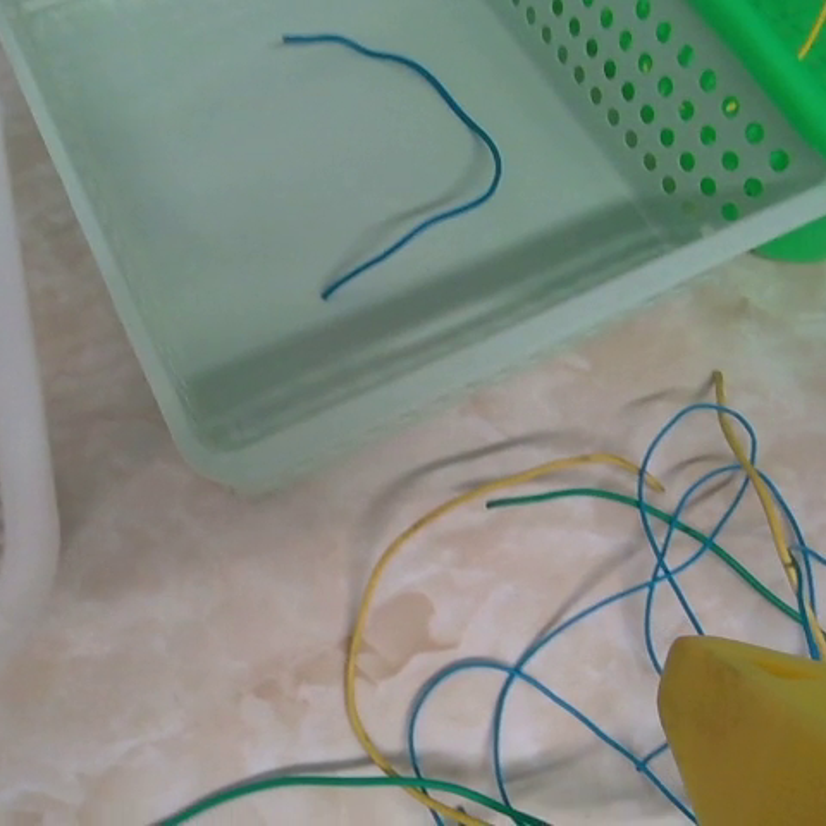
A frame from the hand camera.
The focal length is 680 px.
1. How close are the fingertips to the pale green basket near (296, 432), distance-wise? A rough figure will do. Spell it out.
eleven centimetres
